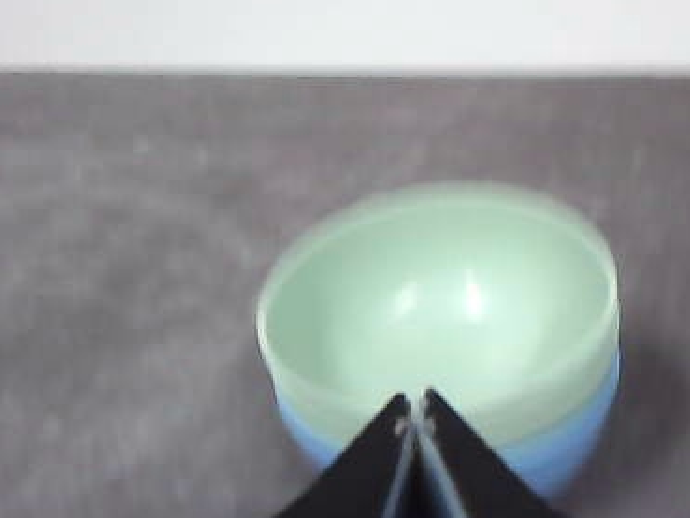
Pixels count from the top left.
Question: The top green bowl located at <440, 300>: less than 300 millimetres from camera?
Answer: no

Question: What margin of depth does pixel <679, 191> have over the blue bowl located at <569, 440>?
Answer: around 245 millimetres

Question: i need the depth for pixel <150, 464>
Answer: around 389 millimetres

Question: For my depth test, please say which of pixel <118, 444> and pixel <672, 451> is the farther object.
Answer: pixel <118, 444>

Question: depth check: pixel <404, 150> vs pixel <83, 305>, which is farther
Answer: pixel <404, 150>

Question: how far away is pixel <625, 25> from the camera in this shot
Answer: around 711 millimetres

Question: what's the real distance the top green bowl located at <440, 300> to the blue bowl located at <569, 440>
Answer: around 117 millimetres

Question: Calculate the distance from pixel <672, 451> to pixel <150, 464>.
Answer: around 228 millimetres

